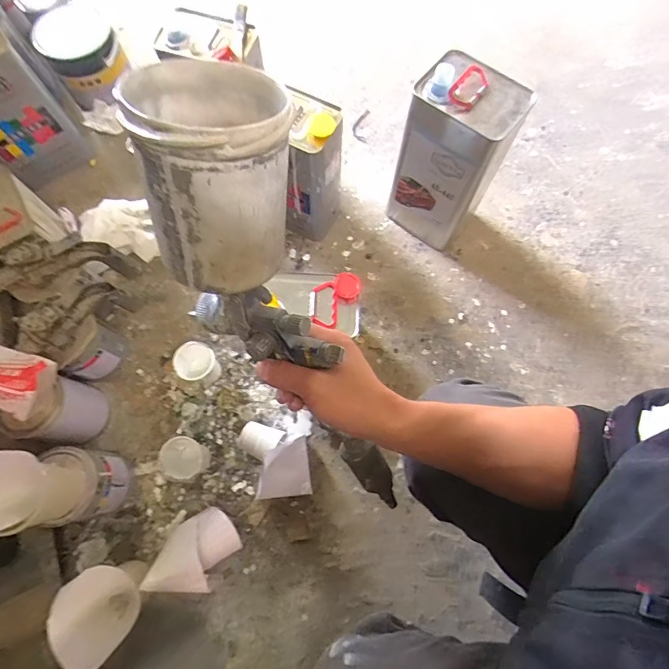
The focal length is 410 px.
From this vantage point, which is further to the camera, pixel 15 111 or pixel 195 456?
pixel 15 111

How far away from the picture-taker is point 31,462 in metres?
0.524

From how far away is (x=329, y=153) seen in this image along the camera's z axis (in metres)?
0.671

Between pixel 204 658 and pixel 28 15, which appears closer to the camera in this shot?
pixel 204 658

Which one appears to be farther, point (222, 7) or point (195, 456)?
point (222, 7)

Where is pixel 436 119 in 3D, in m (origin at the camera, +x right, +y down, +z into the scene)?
(0.154, -0.325, 0.621)

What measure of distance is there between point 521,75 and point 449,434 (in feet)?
4.282

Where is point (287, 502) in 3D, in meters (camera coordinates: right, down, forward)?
(-0.082, 0.292, 0.715)

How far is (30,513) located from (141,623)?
0.854 ft

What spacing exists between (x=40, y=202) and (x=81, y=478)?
541 millimetres

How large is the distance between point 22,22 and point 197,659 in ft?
4.439

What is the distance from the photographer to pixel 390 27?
0.879 meters

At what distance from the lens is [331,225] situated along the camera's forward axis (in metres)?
0.881

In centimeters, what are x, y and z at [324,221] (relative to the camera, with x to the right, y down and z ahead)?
(-2.0, -24.0, 87.0)

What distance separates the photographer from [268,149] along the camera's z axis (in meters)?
0.220

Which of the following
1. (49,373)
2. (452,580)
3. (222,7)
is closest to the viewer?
(49,373)

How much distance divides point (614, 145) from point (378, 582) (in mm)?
1074

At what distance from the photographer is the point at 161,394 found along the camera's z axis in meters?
0.770

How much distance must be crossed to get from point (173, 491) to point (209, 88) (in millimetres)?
665

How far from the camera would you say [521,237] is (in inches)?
34.89

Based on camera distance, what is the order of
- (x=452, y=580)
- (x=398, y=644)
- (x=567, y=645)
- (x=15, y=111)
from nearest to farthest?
(x=567, y=645), (x=398, y=644), (x=452, y=580), (x=15, y=111)

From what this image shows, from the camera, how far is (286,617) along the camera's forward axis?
0.660 metres

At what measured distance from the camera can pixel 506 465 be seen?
0.335m
